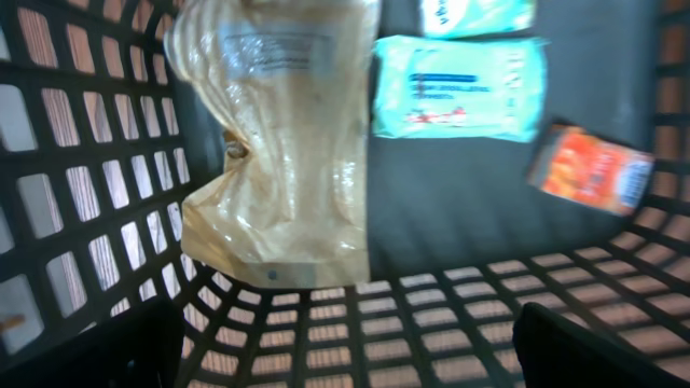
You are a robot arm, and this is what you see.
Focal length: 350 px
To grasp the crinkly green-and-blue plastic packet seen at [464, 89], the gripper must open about 6.5 cm.
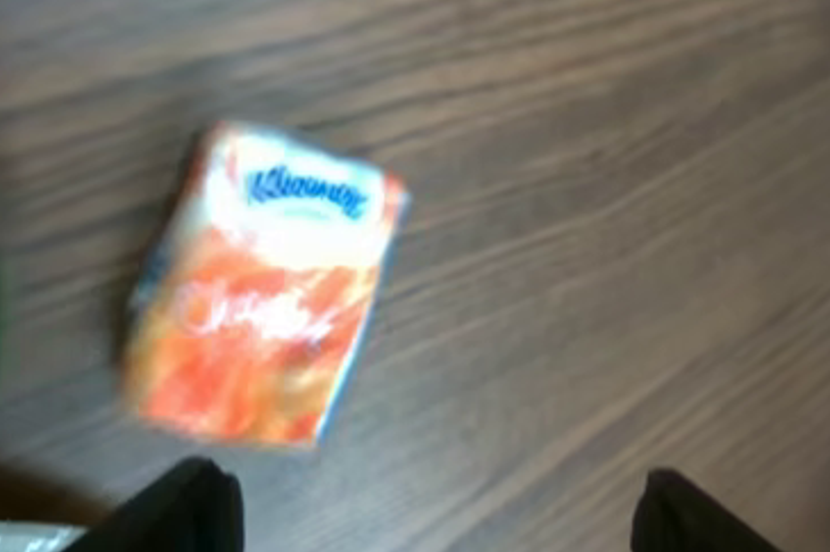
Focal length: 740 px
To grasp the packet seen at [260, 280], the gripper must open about 5.3 cm.
